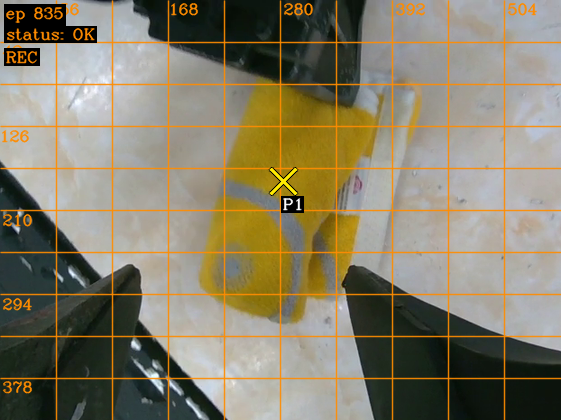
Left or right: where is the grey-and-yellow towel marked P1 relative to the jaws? Right.
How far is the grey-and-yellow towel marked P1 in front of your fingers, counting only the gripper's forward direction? Approximately 4.0 cm.
